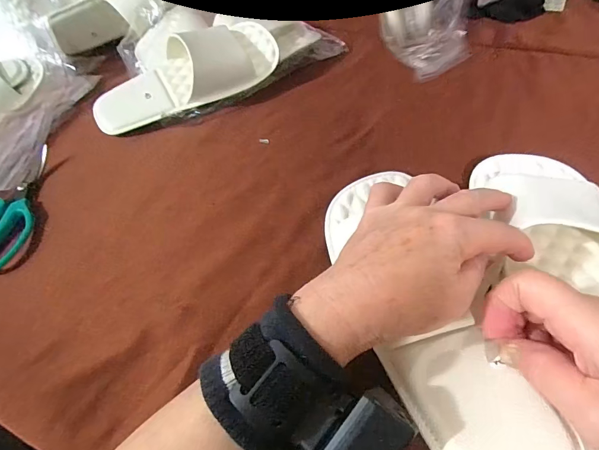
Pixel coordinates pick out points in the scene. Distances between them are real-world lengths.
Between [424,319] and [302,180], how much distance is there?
202 millimetres

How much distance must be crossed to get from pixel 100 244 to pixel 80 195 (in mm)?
73

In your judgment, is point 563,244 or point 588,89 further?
point 588,89

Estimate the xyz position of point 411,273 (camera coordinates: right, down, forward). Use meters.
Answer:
(0.057, 0.024, 0.180)

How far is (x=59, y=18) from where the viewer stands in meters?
0.46

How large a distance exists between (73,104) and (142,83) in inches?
4.05

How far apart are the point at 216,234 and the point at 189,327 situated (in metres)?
0.09

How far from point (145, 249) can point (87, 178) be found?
0.13 metres

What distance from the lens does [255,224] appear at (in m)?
0.33

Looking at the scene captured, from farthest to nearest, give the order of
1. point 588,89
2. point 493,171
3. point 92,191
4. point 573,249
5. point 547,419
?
point 588,89
point 92,191
point 493,171
point 573,249
point 547,419

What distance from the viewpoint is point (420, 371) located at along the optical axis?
0.697 ft

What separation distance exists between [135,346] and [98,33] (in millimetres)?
474

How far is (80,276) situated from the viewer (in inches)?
11.80

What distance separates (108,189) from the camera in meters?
0.37

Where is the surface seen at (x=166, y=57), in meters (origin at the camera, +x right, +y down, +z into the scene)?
(-0.167, -0.210, 0.448)

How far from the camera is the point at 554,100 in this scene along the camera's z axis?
0.40 meters

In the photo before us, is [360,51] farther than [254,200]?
Yes

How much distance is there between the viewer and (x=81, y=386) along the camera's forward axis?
9.53 inches

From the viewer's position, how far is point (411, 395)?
20.8 centimetres

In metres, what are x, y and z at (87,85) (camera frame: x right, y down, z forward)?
(-0.290, -0.190, 0.486)

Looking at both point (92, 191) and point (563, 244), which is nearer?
point (563, 244)

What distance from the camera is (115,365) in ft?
0.82

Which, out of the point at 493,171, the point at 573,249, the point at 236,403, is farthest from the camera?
the point at 493,171
